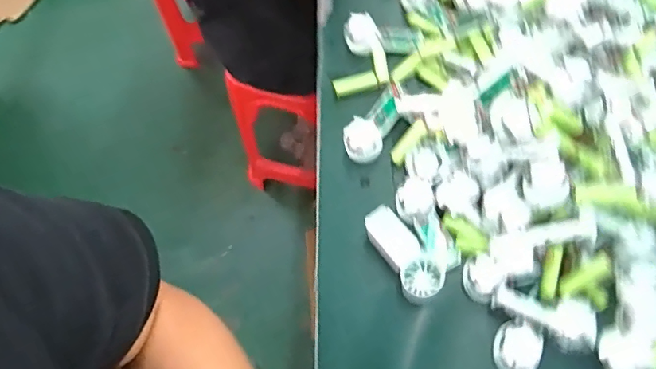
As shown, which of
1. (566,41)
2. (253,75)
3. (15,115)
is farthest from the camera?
(15,115)

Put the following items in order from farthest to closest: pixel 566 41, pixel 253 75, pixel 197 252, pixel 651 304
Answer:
pixel 197 252 → pixel 253 75 → pixel 566 41 → pixel 651 304

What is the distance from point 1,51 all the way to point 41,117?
35.0 cm

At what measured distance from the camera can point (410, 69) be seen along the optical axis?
56.4cm

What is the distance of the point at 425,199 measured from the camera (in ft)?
1.54

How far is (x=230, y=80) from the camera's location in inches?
42.71

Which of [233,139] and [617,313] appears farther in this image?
[233,139]

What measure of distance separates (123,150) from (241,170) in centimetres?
41.1

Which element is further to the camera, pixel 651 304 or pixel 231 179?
pixel 231 179

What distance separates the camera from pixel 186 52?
5.422ft

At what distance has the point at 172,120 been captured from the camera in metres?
1.61

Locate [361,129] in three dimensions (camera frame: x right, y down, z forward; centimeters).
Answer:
(3.7, -5.9, 51.0)

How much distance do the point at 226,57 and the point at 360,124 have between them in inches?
18.84

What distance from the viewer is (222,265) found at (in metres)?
1.37

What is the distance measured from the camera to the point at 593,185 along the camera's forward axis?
15.40 inches

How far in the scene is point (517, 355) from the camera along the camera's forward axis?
1.288 ft

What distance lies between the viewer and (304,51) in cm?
80.2

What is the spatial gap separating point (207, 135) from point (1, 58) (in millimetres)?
905

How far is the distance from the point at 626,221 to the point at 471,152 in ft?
0.50

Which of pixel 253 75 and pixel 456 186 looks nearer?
pixel 456 186

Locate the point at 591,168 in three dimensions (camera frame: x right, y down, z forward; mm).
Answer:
(233, -14, 395)

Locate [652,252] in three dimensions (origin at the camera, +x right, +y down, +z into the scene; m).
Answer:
(0.295, 0.062, 0.400)
